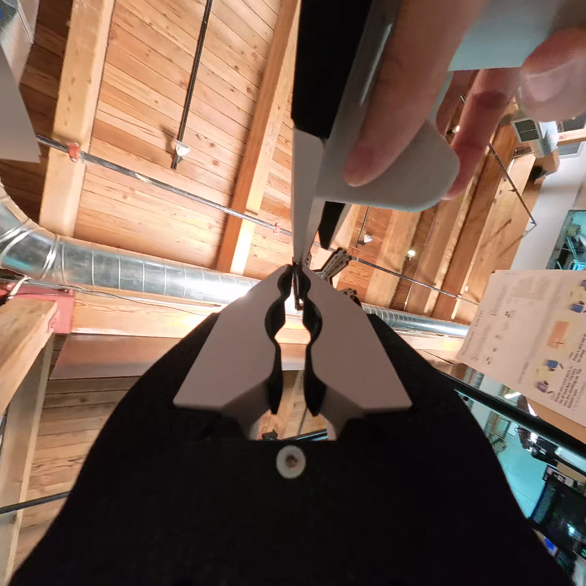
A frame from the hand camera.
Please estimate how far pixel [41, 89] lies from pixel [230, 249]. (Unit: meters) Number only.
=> 1.57
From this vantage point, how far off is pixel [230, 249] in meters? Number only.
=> 2.30
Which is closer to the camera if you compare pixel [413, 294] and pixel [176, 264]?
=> pixel [176, 264]
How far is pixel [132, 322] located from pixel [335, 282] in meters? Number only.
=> 2.14
